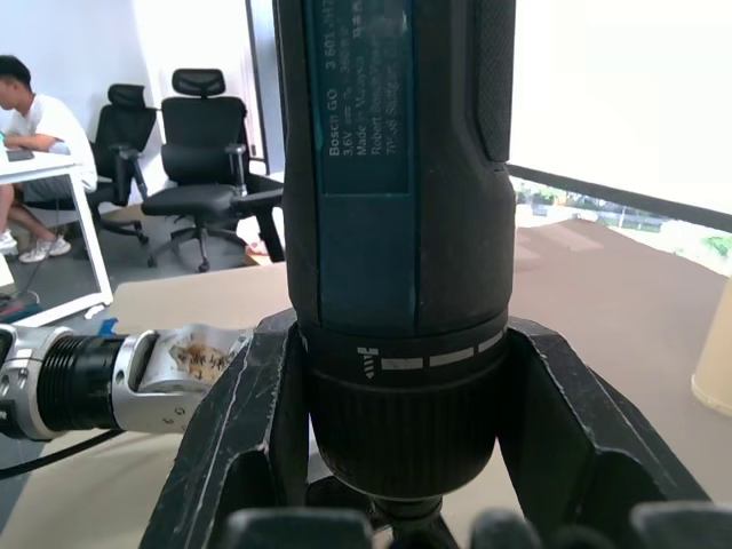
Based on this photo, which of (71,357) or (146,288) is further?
(146,288)

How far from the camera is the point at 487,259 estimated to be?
6.8 centimetres

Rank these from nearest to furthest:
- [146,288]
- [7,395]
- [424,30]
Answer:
[424,30] < [7,395] < [146,288]

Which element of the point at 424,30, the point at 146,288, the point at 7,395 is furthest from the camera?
the point at 146,288

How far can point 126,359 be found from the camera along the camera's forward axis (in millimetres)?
260

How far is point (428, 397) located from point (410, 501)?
2.8 cm

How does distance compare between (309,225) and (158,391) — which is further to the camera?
(158,391)

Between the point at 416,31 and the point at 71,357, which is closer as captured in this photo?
the point at 416,31

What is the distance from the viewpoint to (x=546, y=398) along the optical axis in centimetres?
6.6

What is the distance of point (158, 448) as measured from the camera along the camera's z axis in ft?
1.11

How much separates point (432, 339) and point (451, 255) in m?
0.01

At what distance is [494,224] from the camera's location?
0.220 feet

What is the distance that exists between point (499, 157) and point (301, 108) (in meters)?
0.03

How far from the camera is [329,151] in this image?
0.06 m

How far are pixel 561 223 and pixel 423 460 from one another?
32.29 inches

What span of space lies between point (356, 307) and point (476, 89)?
0.116 feet

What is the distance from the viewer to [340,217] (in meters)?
0.07

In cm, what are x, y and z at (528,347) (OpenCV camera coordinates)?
(2.7, 1.3, 7.5)

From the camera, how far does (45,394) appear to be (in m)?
0.26

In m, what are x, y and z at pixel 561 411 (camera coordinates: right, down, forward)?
(0.027, 0.020, 0.062)

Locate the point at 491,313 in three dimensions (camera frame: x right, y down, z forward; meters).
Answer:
(0.020, 0.007, 0.071)

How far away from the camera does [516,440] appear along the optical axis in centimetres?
7.8

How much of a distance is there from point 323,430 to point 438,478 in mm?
22
